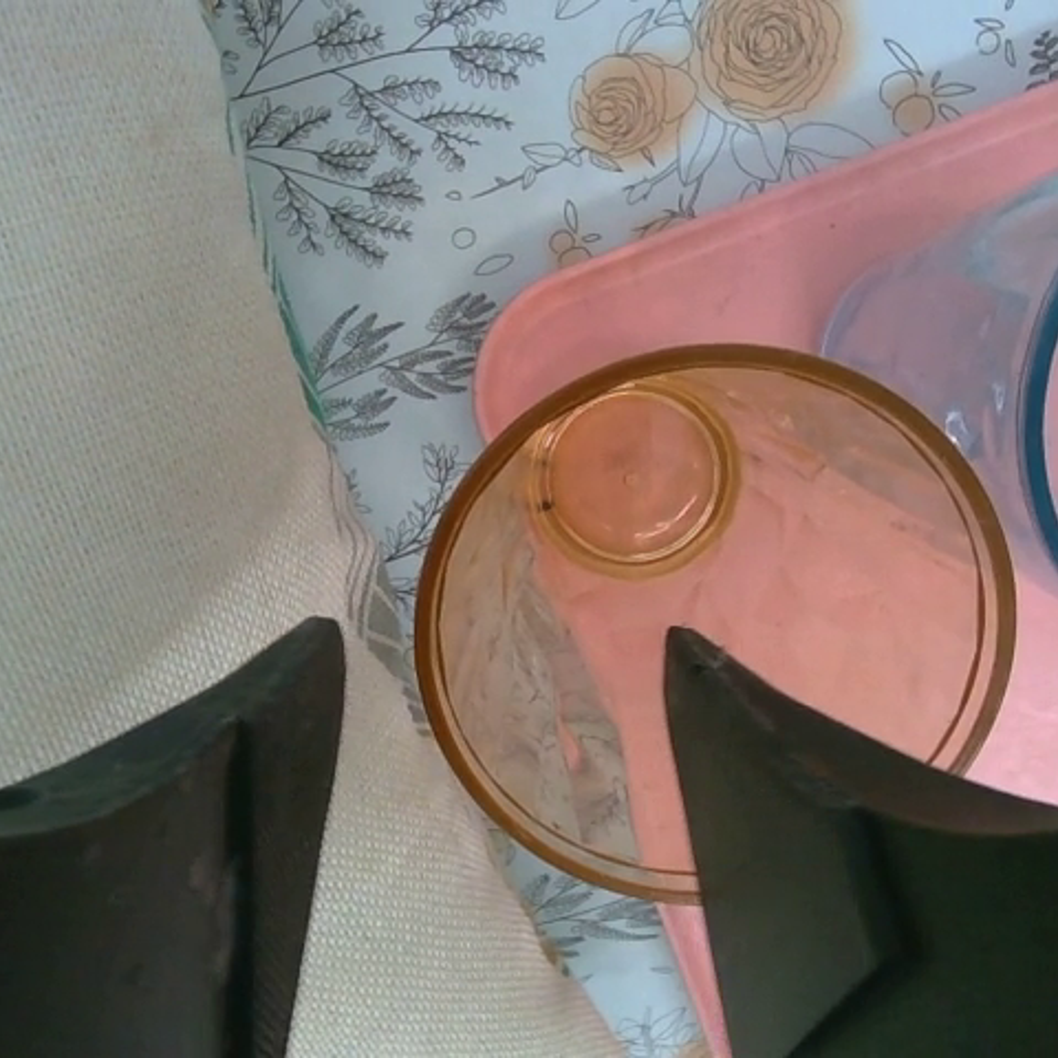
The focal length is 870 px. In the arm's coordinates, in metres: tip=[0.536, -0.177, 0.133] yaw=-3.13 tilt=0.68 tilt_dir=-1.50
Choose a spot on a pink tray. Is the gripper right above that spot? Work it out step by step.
Pink tray: at (759, 270)
Where the gripper would land: (526, 524)
Offset right in the image ≈ 0.065 m
Offset up in the image ≈ 0.072 m
Image right, in the arm's axes = (cos(yaw), sin(yaw)) = (cos(-3.13), sin(-3.13)) = (-1.000, -0.012)
Image up, in the arm's axes = (-sin(yaw), cos(yaw)) = (0.012, -1.000)
Move = offset right * image right + offset up * image up = 0.065 * (-1.000, -0.012) + 0.072 * (0.012, -1.000) = (-0.064, -0.073) m
Goal = tip + move = (0.536, -0.177) + (-0.064, -0.073) = (0.472, -0.250) m
Distance to move = sqrt((-0.064)^2 + (-0.073)^2) = 0.097 m
Lined up (within 0.02 m)? 0.097 >= 0.02, so no
